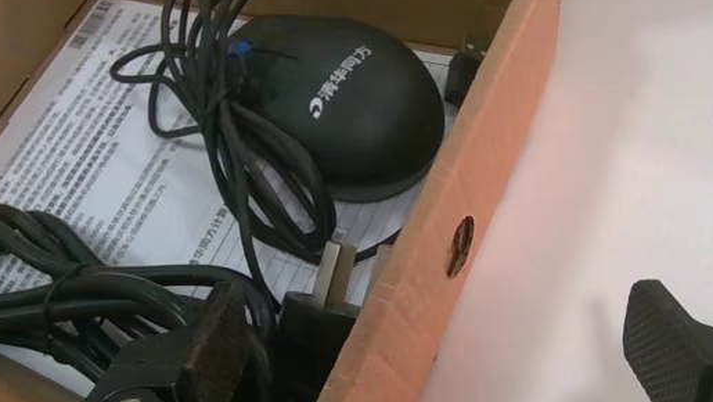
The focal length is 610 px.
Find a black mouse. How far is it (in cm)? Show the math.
Pixel: (338, 82)
Edge pixels: (293, 138), (395, 38)
Span in the image = √((395 − 293)² + (138 − 38)²) = 143 px
Real span ≈ 4.8 cm
Depth = focal length × real span / span in the image = 610 × 4.8 / 143 = 20.5 cm
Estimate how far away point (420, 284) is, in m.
0.152
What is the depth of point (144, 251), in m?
0.229
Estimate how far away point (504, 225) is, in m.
0.194
